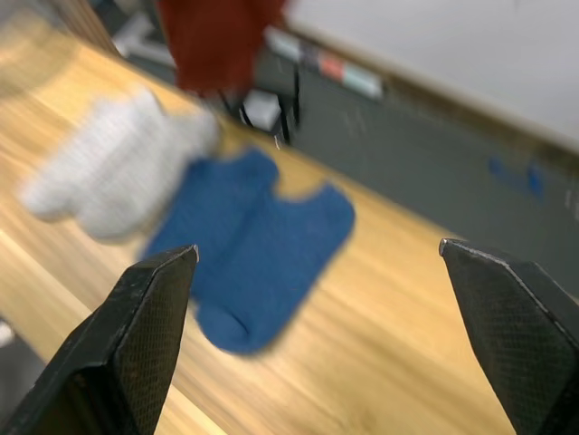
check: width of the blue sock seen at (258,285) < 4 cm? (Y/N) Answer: N
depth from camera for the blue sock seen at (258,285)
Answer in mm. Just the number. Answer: 288
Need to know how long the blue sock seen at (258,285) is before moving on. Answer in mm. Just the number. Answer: 163
